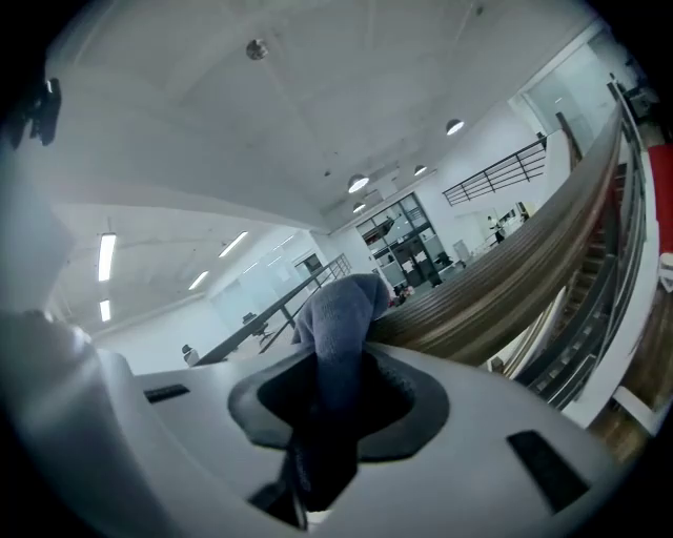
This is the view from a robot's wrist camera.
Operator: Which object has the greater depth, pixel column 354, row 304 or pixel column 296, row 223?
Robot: pixel column 296, row 223
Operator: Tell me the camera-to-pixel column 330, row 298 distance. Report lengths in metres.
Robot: 0.11
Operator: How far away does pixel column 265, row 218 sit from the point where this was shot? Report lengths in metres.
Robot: 2.45
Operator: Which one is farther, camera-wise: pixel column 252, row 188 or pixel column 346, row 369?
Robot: pixel column 252, row 188
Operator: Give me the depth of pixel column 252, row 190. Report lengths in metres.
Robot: 2.12
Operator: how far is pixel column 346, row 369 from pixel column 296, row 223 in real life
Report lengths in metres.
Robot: 3.75
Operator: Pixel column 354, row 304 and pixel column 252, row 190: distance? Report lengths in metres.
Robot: 2.66
